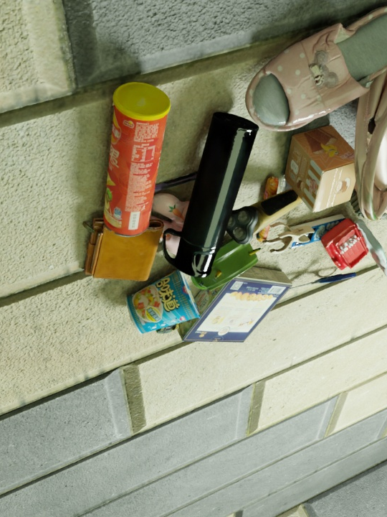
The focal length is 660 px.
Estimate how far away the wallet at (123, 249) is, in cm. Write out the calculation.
Opposite edges: (87, 248), (158, 248)
True span across the view ≈ 11.1 cm
Span in pixels = 158 - 87 = 71 px
Depth = focal length · true span / span in pixels = 660 · 11.1 / 71 = 103.2 cm
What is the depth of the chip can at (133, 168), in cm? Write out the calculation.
Opposite edges: (143, 82), (130, 235)
True span across the view ≈ 20.8 cm
Span in pixels = √((143 - 130)² + (235 - 82)²) = 154 px
Depth = focal length · true span / span in pixels = 660 · 20.8 / 154 = 89.1 cm
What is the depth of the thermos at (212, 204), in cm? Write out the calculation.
Opposite edges: (237, 115), (186, 273)
True span across the view ≈ 24.5 cm
Span in pixels = √((237 - 186)² + (273 - 115)²) = 166 px
Depth = focal length · true span / span in pixels = 660 · 24.5 / 166 = 97.4 cm
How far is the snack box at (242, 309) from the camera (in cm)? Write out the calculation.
Opposite edges: (181, 337), (290, 281)
True span across the view ≈ 24.4 cm
Span in pixels = √((290 - 181)² + (337 - 281)²) = 123 px
Depth = focal length · true span / span in pixels = 660 · 24.4 / 123 = 130.9 cm
